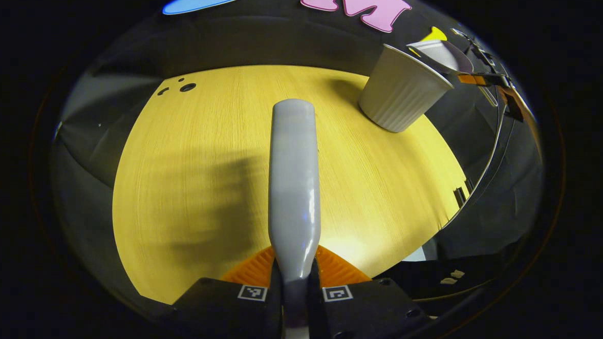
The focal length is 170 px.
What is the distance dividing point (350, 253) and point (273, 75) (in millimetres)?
546

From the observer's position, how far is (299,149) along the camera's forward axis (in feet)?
0.386

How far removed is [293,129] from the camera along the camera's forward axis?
123 mm

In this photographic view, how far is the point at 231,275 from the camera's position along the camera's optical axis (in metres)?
0.079

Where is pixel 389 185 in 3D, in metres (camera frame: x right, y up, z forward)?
(0.182, -0.037, 0.303)

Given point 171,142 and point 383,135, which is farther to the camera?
point 383,135

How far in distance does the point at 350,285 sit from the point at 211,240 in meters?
0.204

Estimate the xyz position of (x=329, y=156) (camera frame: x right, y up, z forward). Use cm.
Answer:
(5.4, 2.7, 30.7)

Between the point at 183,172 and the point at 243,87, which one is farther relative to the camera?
the point at 243,87

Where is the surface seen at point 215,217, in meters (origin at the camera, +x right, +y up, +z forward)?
(-0.127, -0.080, 0.208)

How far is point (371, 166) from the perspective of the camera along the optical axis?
317 mm

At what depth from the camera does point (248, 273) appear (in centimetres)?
8.5

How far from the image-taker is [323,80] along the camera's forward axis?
1.522ft

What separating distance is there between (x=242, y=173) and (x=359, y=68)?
627mm

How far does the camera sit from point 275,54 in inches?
15.78

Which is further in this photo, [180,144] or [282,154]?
[180,144]

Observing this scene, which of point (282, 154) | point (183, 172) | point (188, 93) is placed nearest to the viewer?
point (282, 154)

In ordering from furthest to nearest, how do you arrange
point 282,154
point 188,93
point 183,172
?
point 188,93, point 183,172, point 282,154

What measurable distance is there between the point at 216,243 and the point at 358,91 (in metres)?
0.599

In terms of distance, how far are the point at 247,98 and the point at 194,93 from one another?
16.6cm

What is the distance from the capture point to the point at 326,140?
325mm

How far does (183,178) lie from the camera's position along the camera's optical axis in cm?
22.4

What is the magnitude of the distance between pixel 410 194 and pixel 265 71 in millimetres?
562
